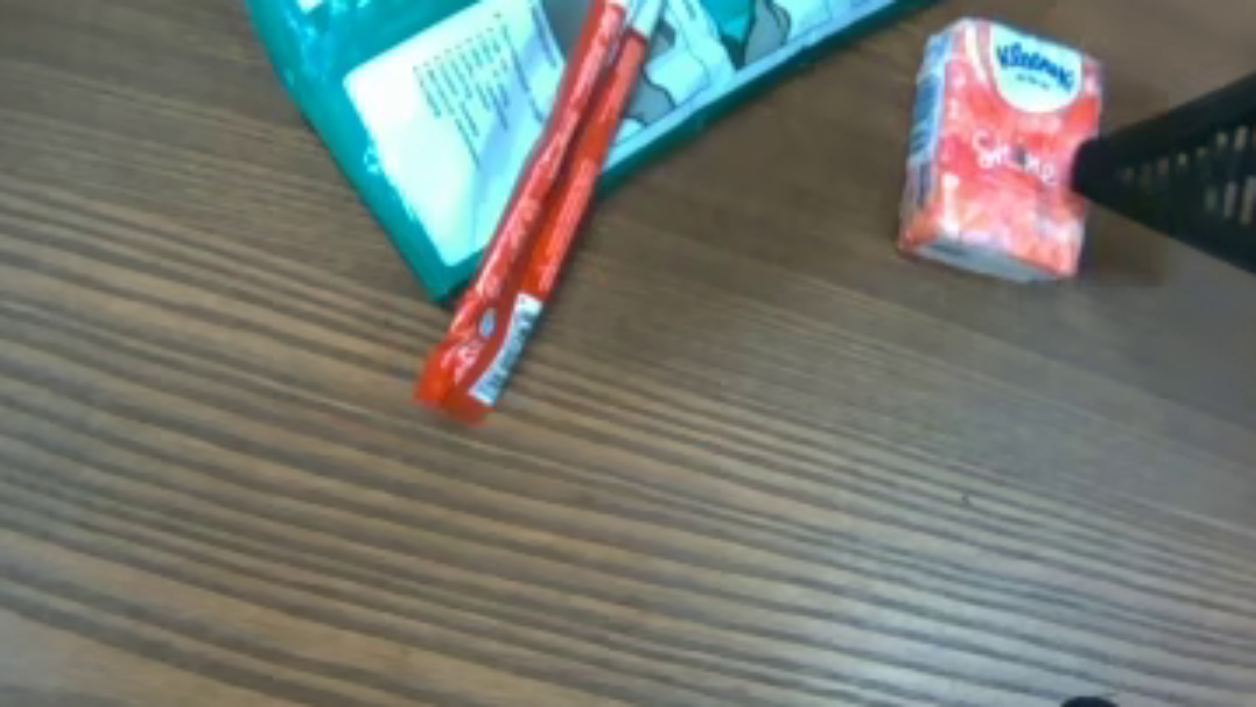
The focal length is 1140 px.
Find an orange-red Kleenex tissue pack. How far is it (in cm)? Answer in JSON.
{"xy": [995, 148], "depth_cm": 35.0}
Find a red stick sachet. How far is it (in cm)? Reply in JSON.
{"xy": [551, 162], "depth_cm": 31.3}
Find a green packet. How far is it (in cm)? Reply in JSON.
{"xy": [397, 47], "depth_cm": 31.2}
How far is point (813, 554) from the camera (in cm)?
35.6
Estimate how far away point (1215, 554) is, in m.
0.400
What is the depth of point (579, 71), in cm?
31.5
